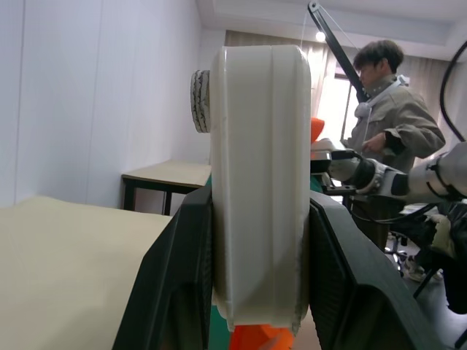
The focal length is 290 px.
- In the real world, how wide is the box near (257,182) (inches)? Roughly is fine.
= 1
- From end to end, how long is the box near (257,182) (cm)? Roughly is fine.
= 7
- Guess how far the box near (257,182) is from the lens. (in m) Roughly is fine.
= 0.07
